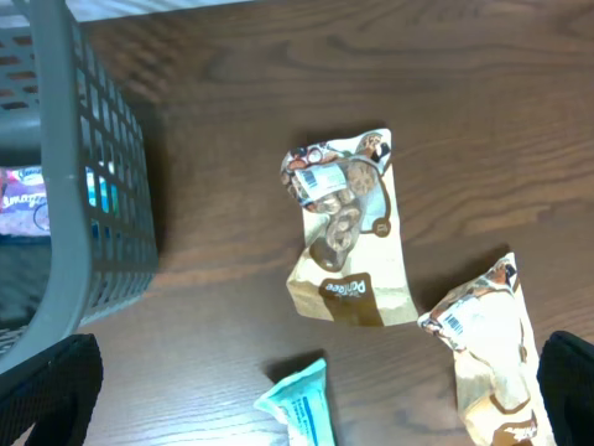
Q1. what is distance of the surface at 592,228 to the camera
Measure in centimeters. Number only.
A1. 48.4

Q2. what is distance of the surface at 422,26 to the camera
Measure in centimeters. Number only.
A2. 52.3

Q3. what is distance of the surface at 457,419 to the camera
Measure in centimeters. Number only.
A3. 45.1

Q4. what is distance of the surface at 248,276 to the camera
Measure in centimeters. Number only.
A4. 47.5

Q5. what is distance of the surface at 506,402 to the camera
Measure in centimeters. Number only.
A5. 40.7

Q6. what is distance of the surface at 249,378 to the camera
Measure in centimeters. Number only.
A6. 45.8

